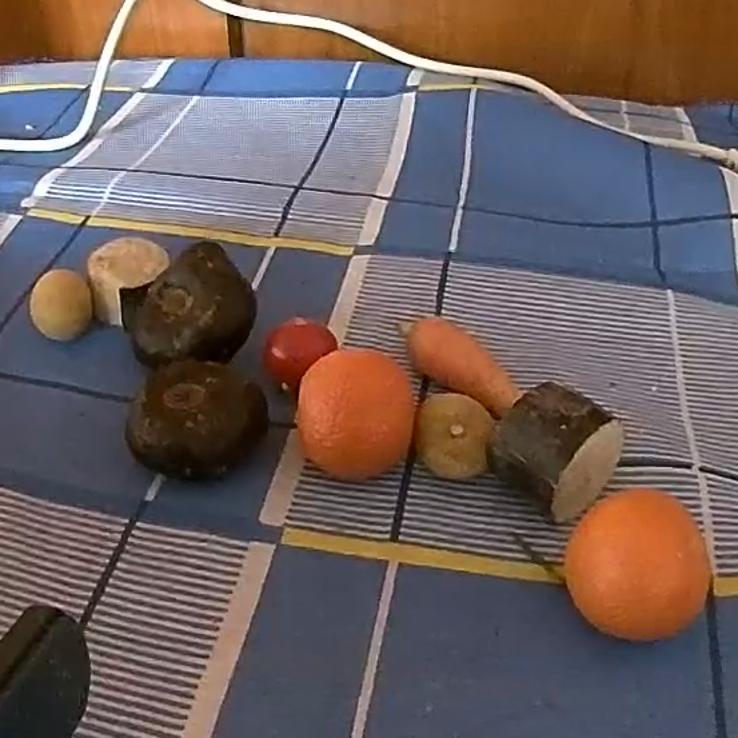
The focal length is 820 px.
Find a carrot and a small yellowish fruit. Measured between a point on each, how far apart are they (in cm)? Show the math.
Carrot: at (463, 364), depth: about 27.9 cm
Small yellowish fruit: at (453, 435), depth: about 24.5 cm
Offset in the image plane: about 2.2 cm
Depth offset = 27.9 - 24.5 = 3.4 cm
Distance = sqrt(offset in the image plane^2 + depth offset^2) = sqrt(2.2^2 + 3.4^2) = 4.0 cm
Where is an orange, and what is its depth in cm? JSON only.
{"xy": [637, 562], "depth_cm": 19.7}
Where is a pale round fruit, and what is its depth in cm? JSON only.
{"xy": [63, 304], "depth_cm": 28.6}
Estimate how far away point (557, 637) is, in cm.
21.1
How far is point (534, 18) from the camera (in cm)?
49.6
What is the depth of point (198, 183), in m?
0.388
